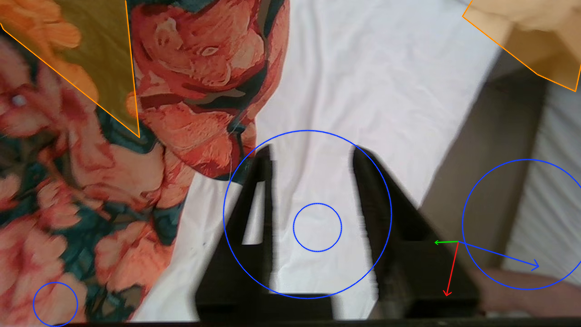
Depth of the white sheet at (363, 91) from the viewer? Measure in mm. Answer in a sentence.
Looking through the camera, the white sheet at (363, 91) is about 576 mm away.
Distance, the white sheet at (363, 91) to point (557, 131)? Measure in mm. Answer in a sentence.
The real-world distance between the white sheet at (363, 91) and point (557, 131) is approximately 1090 mm.
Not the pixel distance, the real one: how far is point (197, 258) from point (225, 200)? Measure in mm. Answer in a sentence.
Measured point to point, point (197, 258) and point (225, 200) are 95 mm apart.
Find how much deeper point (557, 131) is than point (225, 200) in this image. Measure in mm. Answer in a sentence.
The distance from the camera to point (557, 131) minus the distance to point (225, 200) comes out to 690 mm.
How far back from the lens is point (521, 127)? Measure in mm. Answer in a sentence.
Point (521, 127) is at a depth of 1344 mm.
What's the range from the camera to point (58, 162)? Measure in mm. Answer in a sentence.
The camera sees point (58, 162) at a depth of 373 mm.
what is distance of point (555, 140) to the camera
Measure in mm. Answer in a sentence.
The photo places point (555, 140) at a depth of 1130 mm.
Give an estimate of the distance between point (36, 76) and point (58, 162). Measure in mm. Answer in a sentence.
A string stretched from point (36, 76) to point (58, 162) would measure 110 mm.
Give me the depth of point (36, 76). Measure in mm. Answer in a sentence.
The depth at point (36, 76) is 361 mm.
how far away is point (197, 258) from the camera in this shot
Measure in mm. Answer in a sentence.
The photo places point (197, 258) at a depth of 430 mm.
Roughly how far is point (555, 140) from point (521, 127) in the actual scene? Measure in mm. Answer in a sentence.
The Euclidean distance from point (555, 140) to point (521, 127) measures 231 mm.
